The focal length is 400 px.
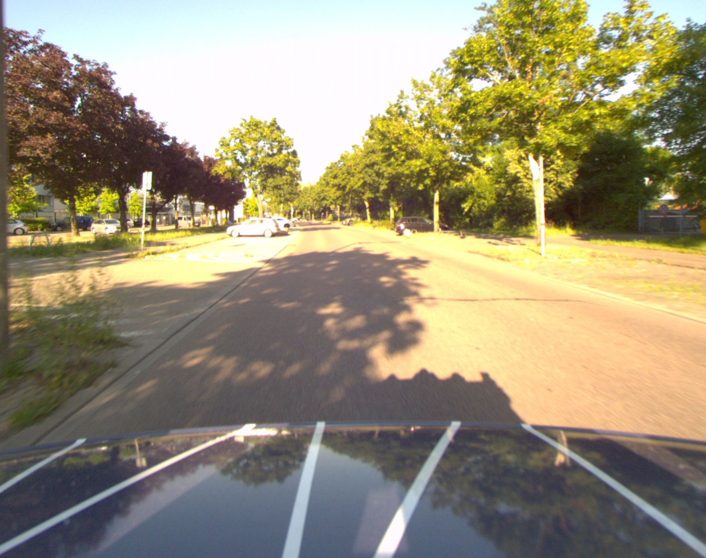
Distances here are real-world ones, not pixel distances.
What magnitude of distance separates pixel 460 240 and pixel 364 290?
16850mm

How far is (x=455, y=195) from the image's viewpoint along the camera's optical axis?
3987 cm

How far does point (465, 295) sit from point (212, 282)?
619 cm

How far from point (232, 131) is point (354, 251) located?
63.1 feet

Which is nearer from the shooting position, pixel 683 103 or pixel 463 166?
pixel 683 103

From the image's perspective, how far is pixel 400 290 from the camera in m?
9.08

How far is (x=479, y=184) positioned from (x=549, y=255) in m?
21.3

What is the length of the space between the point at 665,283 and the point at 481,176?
28.0 m

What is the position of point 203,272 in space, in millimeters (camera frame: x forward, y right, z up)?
(11929, -4612, 219)

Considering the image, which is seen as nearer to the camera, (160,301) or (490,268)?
(160,301)

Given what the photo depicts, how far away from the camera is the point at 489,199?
34433mm

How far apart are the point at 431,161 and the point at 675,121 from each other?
40.2 feet

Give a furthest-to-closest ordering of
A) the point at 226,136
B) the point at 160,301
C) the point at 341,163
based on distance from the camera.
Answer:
the point at 341,163 > the point at 226,136 > the point at 160,301

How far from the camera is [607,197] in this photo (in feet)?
91.5

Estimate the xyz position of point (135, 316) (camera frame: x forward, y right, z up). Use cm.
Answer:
(673, -377, -64)

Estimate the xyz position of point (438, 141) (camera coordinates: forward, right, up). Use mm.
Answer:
(25111, 5377, 8777)

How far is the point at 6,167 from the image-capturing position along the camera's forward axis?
59.0 ft

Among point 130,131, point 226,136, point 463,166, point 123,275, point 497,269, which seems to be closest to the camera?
point 123,275

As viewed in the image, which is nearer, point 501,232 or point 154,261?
point 154,261

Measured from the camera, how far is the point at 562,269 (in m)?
12.6

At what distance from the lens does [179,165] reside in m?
35.8

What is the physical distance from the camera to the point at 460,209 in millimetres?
40778

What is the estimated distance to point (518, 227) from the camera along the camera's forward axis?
101 ft
